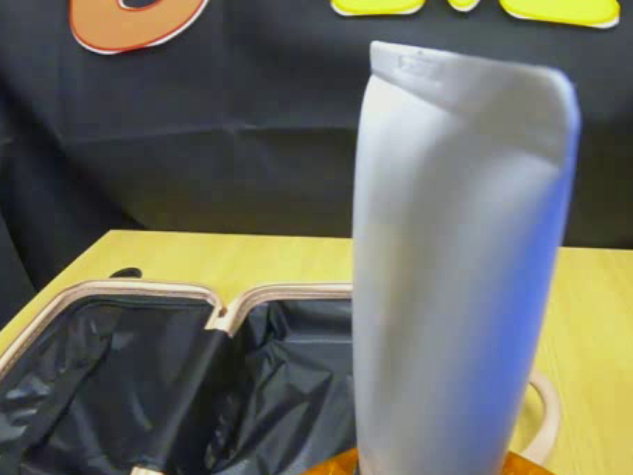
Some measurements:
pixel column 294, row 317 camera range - 418 millimetres.
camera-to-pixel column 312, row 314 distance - 416 millimetres.
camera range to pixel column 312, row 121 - 533 millimetres.
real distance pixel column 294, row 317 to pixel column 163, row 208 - 363 millimetres.
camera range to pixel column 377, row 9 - 439 millimetres.
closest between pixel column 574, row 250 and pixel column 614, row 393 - Pixel column 614, row 393.
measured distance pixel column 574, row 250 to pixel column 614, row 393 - 272 millimetres.
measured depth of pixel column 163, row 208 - 670 millimetres.
